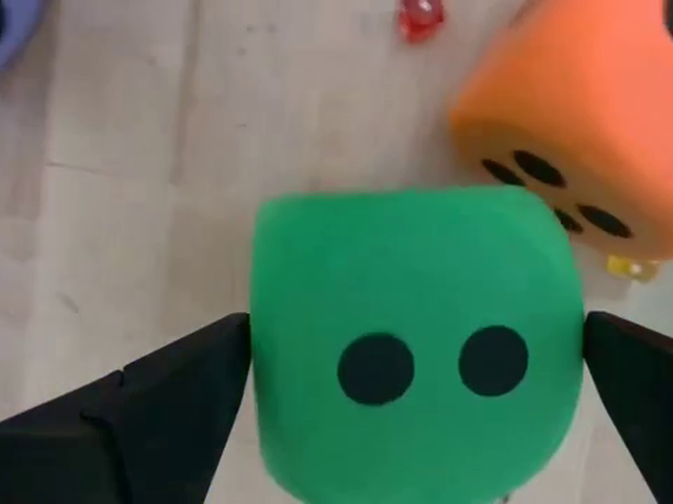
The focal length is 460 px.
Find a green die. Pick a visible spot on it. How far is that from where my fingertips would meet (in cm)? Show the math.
Where the fingertips would meet: pixel (417, 334), depth: about 10.9 cm
Green die: pixel (411, 356), depth: about 9.1 cm
Forward = object depth - fingertip depth = 9.1 - 10.9 = -1.8 cm
Right of the fingertips: about -0.3 cm
Down from the fingertips: about 0.1 cm
Total distance = sqrt(forward^2 + right^2 + down^2) = sqrt((-1.8)^2 + (-0.3)^2 + 0.1^2) = 1.8 cm
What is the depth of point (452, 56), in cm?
16.5
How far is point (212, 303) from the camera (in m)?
0.168
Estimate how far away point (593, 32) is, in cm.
9.8
